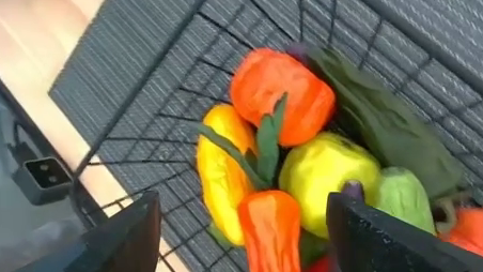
Is the yellow pepper at (329, 161) on the left or right of the gripper as seen in the photo?

Right

The yellow pepper at (329, 161): still ahead of the fingertips after they advance 200 mm in the direction they face?

No

